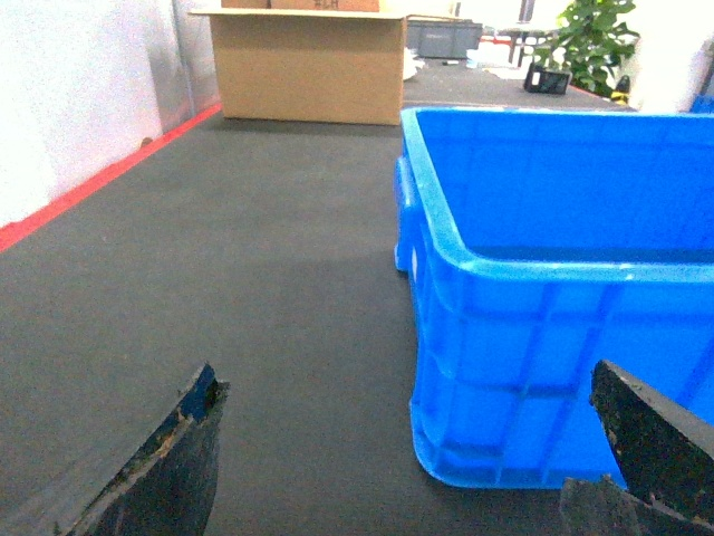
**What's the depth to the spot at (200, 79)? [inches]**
47.7 in.

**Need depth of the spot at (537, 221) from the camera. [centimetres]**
51.8 cm.

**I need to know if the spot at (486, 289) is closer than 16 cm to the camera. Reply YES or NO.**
NO.

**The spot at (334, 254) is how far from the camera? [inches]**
22.0 in.

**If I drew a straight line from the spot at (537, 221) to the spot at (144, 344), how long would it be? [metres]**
0.430 m.

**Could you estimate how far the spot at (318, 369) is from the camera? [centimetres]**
38.5 cm.

